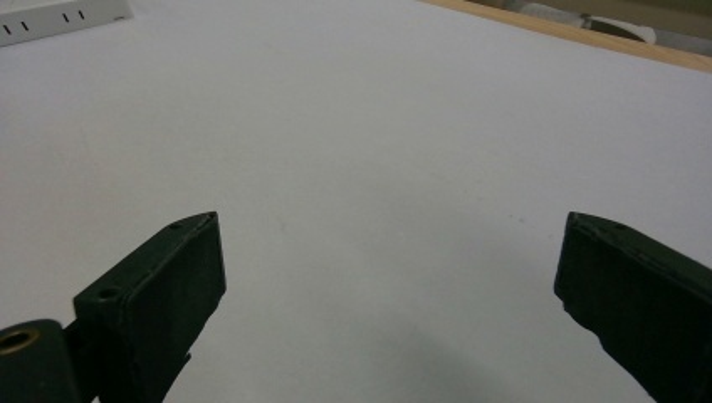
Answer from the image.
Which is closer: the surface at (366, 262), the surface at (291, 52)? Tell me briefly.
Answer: The surface at (366, 262) is closer to the camera.
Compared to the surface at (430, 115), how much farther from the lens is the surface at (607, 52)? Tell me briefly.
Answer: The surface at (607, 52) is 6.4 cm farther back.
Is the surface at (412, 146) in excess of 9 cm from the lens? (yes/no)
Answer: Yes.
